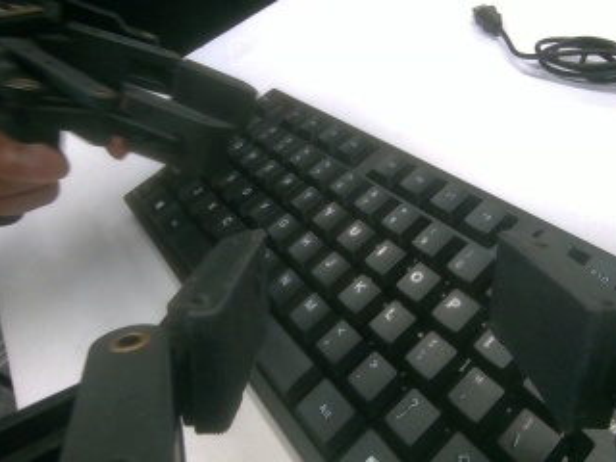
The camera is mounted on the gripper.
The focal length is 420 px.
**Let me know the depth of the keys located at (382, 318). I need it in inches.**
6.1 in.

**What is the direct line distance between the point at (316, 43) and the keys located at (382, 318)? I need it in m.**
0.296 m.

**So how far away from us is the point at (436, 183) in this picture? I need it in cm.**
18.9 cm.

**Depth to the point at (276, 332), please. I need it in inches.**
6.7 in.

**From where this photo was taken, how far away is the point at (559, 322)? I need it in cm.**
7.1 cm.

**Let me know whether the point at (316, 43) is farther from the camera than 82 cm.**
Nope.

